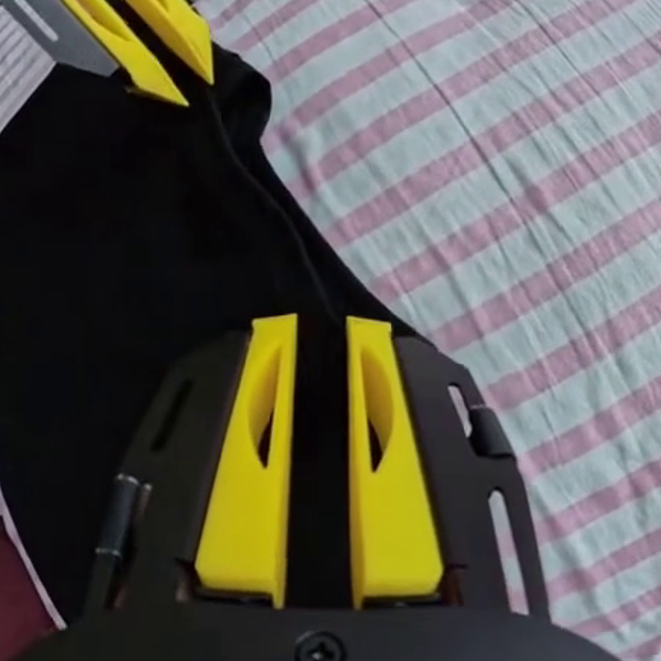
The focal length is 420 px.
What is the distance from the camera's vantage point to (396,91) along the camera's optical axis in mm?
216

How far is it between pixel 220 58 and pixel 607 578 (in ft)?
1.236

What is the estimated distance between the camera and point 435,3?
0.207m

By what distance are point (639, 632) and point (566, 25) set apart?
35.4cm

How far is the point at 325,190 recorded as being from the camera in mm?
229

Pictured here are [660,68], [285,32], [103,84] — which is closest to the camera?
[660,68]

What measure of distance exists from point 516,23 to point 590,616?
0.340 m

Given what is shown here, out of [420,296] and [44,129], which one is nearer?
[420,296]

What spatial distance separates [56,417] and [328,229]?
0.250 m

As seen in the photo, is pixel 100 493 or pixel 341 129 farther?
pixel 100 493

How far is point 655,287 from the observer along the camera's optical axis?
176mm

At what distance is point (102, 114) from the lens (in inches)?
10.63

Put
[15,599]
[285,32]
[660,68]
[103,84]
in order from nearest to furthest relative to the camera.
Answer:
1. [660,68]
2. [285,32]
3. [103,84]
4. [15,599]

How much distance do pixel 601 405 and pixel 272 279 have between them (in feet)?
0.601

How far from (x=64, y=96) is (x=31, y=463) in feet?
1.023

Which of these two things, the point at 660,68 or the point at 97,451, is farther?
the point at 97,451

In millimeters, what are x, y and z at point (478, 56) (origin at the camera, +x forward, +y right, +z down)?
(201, 84, -153)

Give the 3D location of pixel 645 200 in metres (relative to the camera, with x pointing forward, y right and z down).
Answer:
(0.176, 0.161, -0.066)

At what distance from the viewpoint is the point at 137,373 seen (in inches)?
10.22

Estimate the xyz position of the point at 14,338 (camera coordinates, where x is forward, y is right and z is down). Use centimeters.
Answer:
(30.1, -26.8, 0.7)

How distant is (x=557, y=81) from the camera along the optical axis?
18.8 centimetres

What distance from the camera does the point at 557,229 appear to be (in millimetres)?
192

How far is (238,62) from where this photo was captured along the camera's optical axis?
22.1 cm
